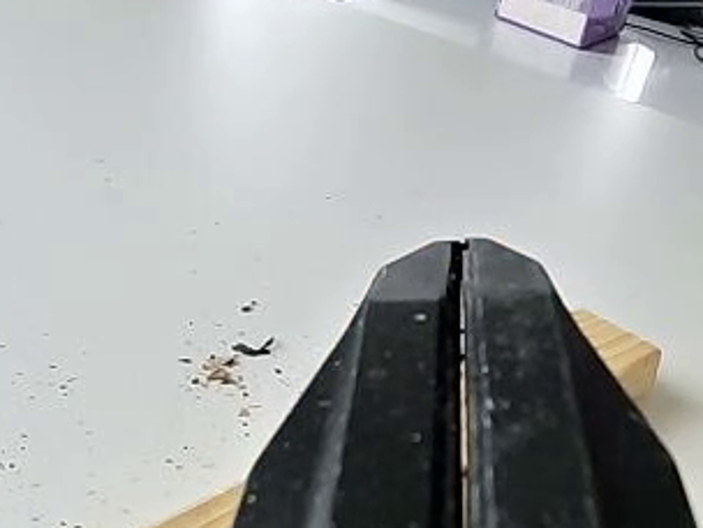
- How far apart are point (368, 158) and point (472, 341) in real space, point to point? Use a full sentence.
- The Euclidean distance from point (368, 158) to point (472, 341) measures 30.4 cm.
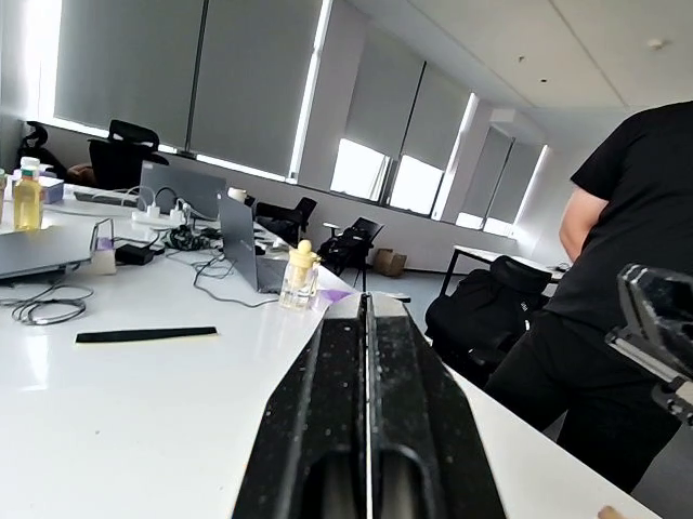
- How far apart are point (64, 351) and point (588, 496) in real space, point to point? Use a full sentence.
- The Euclidean distance from point (64, 351) to point (588, 496) measures 83.0 cm.
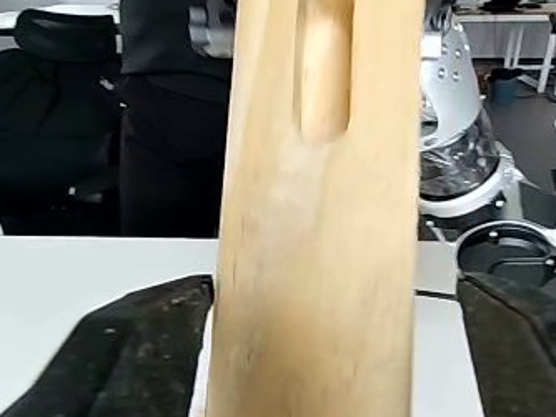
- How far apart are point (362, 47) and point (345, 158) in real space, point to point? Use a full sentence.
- The Euclidean distance from point (362, 47) to point (345, 158) measures 2.1 cm.
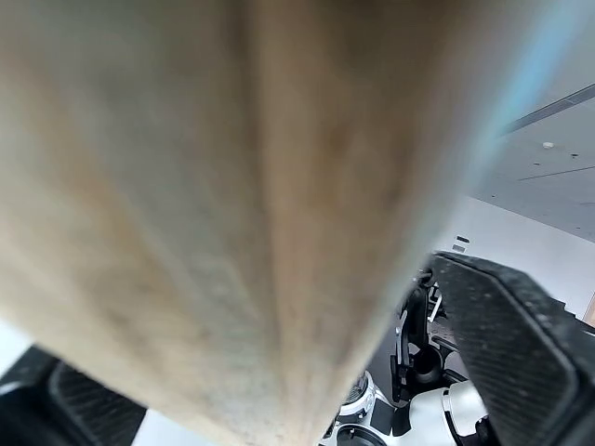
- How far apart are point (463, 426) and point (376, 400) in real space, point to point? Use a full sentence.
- The Euclidean distance from point (463, 426) to point (376, 400) measures 9.2 cm.
